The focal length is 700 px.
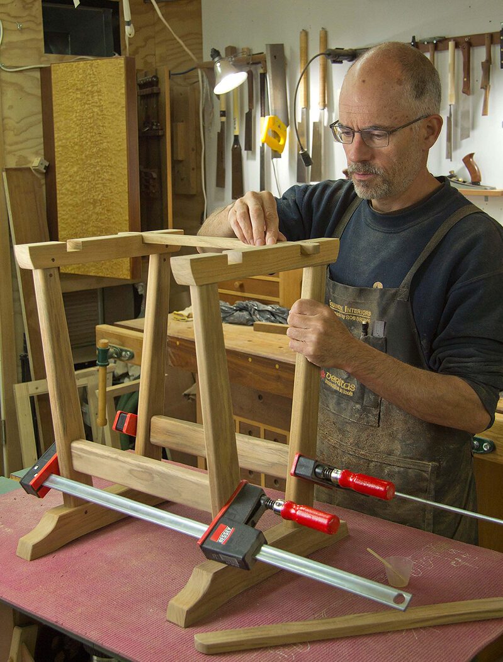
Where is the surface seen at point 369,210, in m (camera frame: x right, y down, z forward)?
(0.30, -0.31, 1.80)

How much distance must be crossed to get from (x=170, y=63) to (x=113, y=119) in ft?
3.87

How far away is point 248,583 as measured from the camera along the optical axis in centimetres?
128

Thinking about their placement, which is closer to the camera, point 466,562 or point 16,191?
point 466,562

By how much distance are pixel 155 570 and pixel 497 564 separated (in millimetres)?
656

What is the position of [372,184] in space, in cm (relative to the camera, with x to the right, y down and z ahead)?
(28, -34, 165)

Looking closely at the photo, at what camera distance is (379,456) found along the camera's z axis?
172 cm

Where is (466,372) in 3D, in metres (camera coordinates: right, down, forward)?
(0.46, 0.09, 1.51)

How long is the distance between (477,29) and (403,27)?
0.41 m

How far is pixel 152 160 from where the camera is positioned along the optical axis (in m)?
4.43

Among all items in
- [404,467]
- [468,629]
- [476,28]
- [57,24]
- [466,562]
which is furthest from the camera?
[57,24]

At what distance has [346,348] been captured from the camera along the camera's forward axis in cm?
139

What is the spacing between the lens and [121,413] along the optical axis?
1.69 meters

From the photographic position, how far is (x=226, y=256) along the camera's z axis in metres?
1.15

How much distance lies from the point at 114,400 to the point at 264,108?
1.92m

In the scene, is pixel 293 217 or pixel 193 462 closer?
pixel 293 217

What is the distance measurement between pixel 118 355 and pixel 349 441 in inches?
58.9

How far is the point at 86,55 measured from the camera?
13.6ft

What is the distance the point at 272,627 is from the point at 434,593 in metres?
0.32

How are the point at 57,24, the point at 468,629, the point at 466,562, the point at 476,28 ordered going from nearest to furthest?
the point at 468,629
the point at 466,562
the point at 476,28
the point at 57,24

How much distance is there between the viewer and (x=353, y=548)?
1.43 m

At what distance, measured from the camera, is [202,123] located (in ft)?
14.9

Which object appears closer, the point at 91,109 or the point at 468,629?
the point at 468,629
